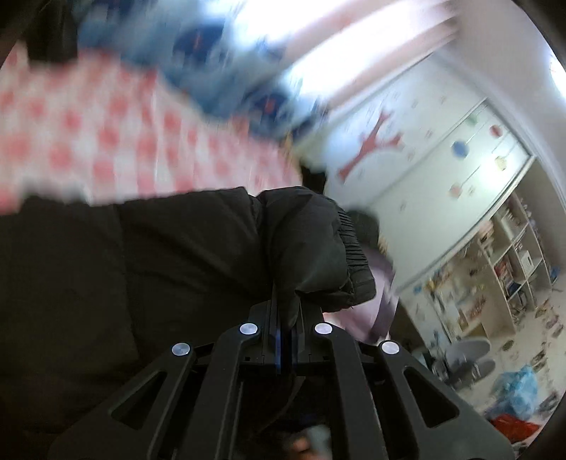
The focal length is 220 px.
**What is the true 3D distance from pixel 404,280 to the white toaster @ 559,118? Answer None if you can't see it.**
None

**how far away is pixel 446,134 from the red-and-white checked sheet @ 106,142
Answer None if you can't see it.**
197.5 centimeters.

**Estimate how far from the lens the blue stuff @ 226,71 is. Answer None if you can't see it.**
76.2 centimeters.

